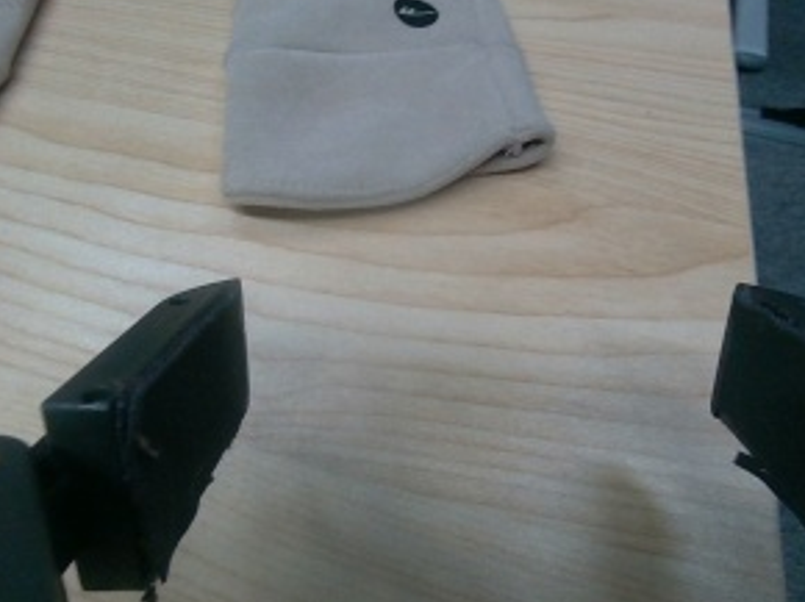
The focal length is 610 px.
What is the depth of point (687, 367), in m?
0.127
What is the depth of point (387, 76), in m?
0.171
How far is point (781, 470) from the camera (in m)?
0.080
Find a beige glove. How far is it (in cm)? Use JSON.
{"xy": [384, 104], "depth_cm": 16.4}
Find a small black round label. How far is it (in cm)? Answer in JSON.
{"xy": [414, 12], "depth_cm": 18.9}
